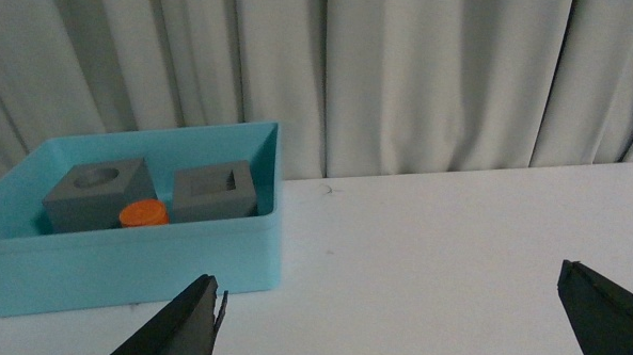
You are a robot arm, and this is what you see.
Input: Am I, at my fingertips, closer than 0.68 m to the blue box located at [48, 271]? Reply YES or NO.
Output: YES
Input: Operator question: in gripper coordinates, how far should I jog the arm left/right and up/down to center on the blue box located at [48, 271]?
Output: left: 0.285 m and down: 0.205 m
